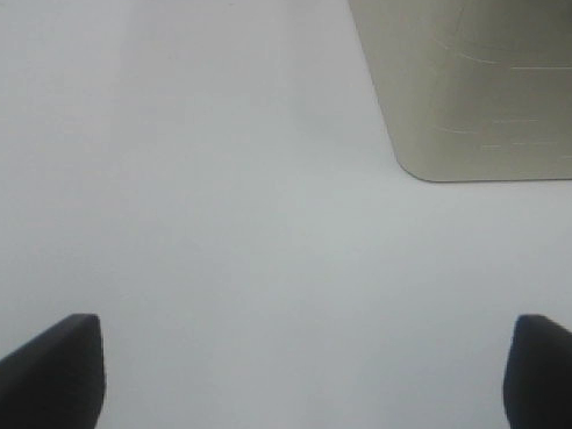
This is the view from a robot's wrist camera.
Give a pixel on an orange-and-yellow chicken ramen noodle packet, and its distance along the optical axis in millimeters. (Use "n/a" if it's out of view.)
n/a
